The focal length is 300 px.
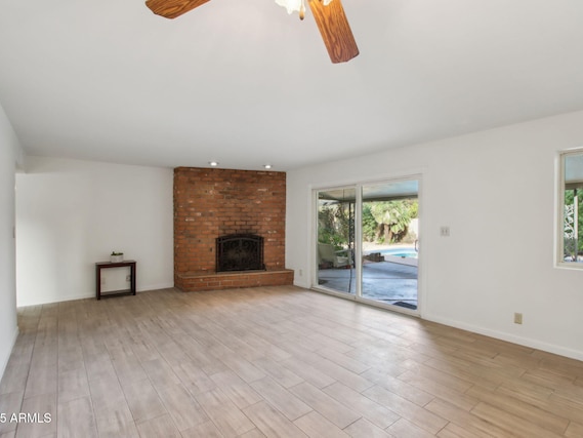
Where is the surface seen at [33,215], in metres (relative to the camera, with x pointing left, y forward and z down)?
(3.96, 4.86, -0.05)

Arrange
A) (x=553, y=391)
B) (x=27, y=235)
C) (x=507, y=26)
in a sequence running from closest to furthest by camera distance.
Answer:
1. (x=507, y=26)
2. (x=553, y=391)
3. (x=27, y=235)

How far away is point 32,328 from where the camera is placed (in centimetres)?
375

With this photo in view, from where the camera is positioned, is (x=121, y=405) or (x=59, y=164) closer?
(x=121, y=405)

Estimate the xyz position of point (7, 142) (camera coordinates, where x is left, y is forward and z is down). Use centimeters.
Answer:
(280, 315, -76)

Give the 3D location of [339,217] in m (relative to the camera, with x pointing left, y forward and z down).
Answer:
(-0.86, 5.29, -0.02)

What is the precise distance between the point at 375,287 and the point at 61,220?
530 cm

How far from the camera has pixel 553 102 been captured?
2.44 m

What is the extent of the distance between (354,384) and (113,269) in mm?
4691

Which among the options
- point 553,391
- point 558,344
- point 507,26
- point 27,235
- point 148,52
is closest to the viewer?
point 507,26

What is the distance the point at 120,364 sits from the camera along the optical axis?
279 cm

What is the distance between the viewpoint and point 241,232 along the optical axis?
20.0 ft

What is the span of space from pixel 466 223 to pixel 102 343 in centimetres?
423

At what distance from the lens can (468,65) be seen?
6.22ft

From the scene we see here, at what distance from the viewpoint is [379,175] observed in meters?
4.43

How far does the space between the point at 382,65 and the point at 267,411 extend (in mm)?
2410

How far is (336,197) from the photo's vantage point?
17.5ft

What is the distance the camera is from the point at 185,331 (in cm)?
356

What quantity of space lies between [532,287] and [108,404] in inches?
151

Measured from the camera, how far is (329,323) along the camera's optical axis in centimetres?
376

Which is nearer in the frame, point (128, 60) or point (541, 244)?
point (128, 60)

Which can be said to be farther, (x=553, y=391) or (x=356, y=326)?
(x=356, y=326)

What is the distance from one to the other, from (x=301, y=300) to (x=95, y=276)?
3503 mm
